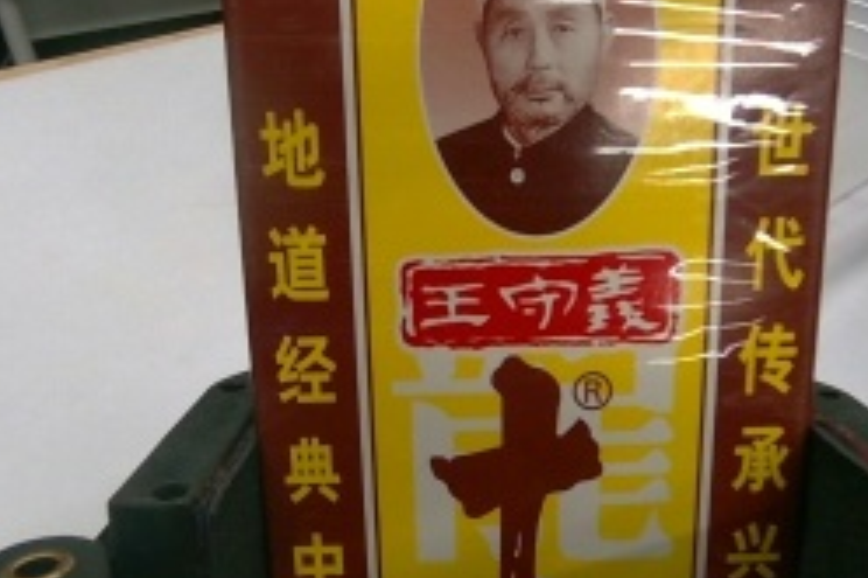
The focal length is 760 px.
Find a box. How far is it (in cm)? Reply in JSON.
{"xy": [537, 264], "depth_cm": 7.4}
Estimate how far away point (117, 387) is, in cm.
24.2
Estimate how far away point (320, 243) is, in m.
0.074
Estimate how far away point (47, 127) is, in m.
0.358
